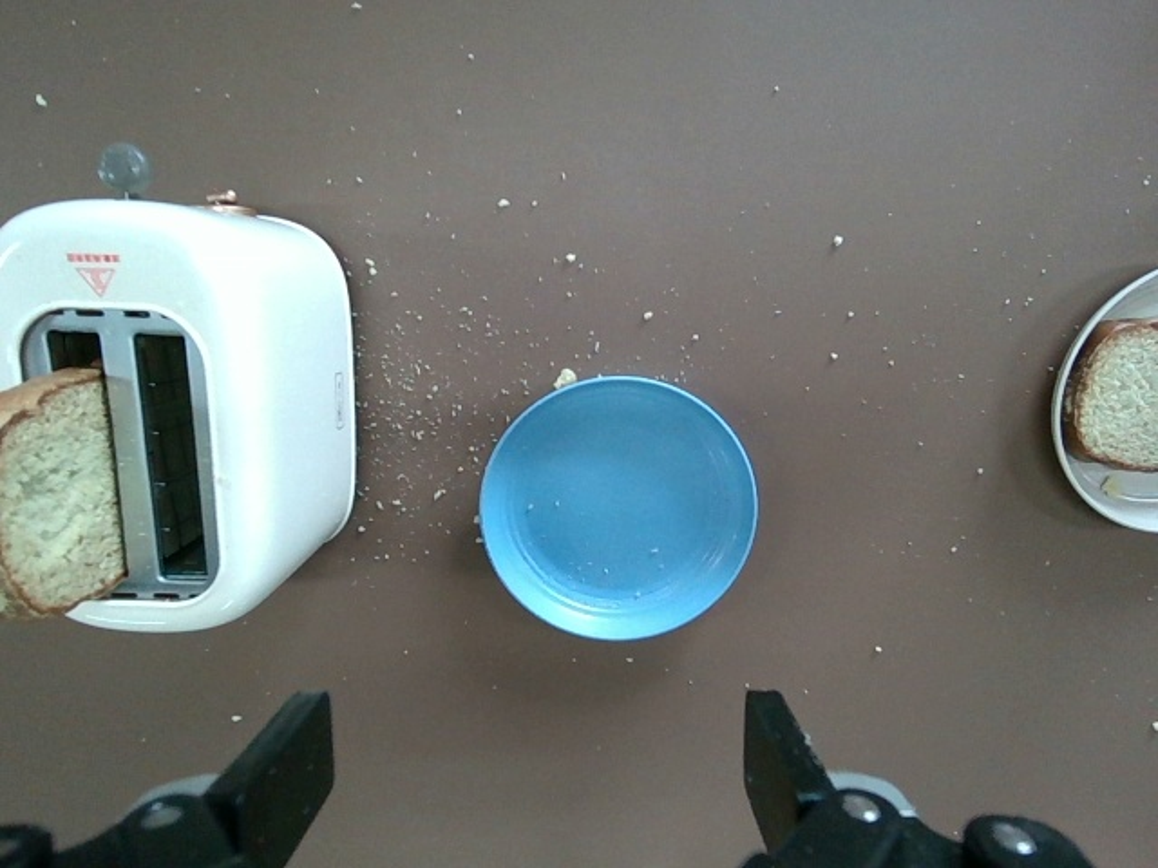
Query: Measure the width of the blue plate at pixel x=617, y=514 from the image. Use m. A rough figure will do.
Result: Just about 0.20 meters.
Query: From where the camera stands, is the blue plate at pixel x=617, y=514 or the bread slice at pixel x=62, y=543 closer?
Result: Going with the bread slice.
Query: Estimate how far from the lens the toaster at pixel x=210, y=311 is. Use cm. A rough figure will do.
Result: Somewhere near 33 centimeters.
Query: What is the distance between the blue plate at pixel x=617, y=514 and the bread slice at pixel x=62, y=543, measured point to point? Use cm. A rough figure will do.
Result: Close to 33 centimeters.
